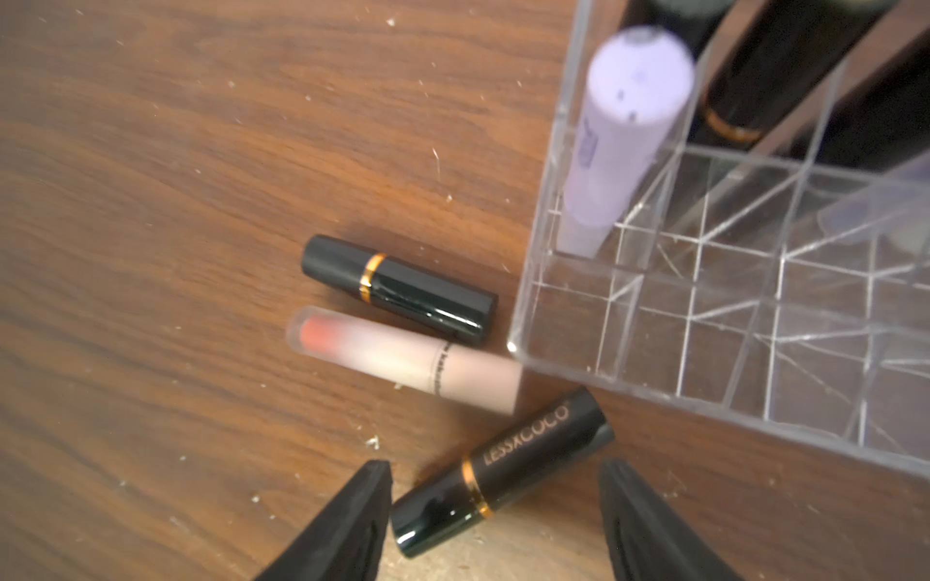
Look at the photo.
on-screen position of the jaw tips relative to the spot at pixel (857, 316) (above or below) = below
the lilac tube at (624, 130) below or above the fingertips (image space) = above
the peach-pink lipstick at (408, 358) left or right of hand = left
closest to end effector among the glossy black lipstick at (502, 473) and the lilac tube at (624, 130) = glossy black lipstick
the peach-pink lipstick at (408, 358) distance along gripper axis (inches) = 1.5
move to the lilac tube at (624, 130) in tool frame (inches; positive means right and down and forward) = [1.1, -3.4, 0.3]
